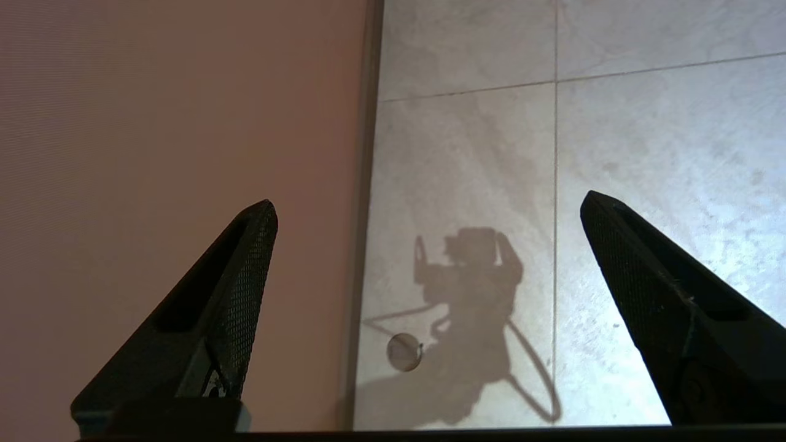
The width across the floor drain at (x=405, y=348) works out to 2.3 inches.
